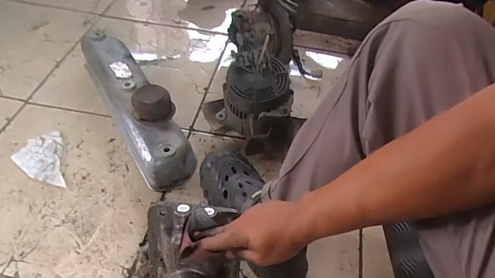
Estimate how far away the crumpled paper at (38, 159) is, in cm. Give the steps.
Edge pixels: (58, 131), (58, 187)
Physical size ≈ 11.6 cm
Size in the image = 187 − 131 = 56 px
Focal length ≈ 370 px
Depth = focal length × physical size / size in the image = 370 × 11.6 / 56 = 76.6 cm
